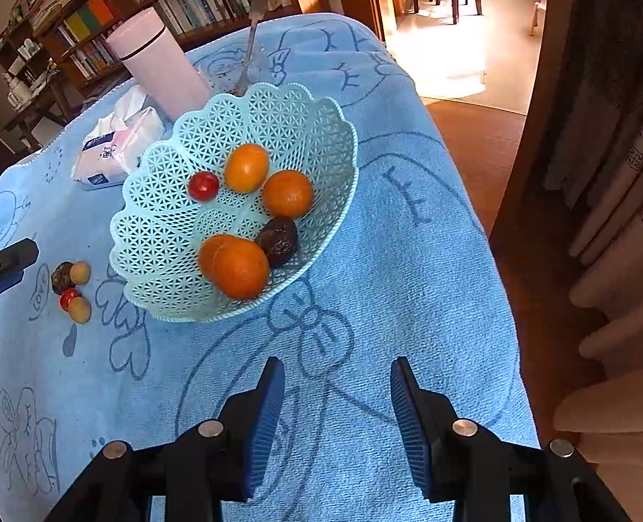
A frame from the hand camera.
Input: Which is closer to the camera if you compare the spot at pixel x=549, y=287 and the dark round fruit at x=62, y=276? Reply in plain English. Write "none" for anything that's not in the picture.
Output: The dark round fruit at x=62, y=276, it seems.
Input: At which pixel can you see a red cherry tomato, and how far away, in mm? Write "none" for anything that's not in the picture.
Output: x=204, y=185, 279 mm
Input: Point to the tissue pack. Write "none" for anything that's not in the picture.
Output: x=116, y=148
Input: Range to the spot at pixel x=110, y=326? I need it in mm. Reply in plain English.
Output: The spot at pixel x=110, y=326 sits about 268 mm away.
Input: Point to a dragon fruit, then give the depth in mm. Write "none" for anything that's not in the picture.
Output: none
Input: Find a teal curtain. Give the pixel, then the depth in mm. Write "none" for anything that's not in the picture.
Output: none
